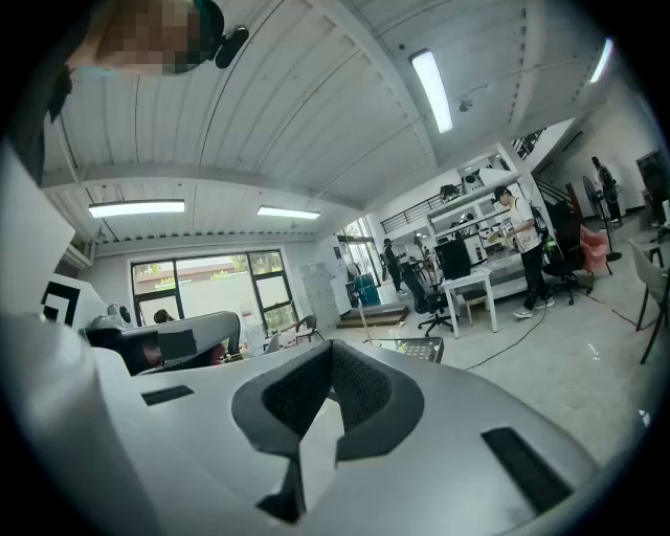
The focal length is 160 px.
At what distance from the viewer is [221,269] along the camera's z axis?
3134 mm

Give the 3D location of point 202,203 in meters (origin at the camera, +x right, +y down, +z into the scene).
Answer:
(-2.012, -0.923, 1.881)

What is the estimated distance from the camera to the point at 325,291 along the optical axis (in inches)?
163.27

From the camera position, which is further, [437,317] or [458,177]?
[458,177]

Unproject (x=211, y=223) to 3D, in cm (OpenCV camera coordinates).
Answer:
(-230.3, -76.6, 245.2)

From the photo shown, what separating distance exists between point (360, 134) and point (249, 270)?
352.4 centimetres

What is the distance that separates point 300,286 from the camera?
12.393 feet

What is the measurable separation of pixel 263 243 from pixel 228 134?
2.779 metres

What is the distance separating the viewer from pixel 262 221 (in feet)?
10.166

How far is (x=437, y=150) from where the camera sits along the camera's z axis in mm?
2195

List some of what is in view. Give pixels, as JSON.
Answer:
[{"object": "mesh table", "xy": [414, 350]}]

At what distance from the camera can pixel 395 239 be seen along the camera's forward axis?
7850 mm

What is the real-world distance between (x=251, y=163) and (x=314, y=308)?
319.5cm

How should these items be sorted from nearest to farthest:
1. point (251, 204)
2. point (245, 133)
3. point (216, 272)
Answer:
1. point (245, 133)
2. point (251, 204)
3. point (216, 272)

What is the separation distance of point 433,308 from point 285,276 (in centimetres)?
352.9

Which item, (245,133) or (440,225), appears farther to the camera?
(440,225)

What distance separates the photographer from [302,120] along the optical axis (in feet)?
4.263

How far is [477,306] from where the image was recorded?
2164 mm
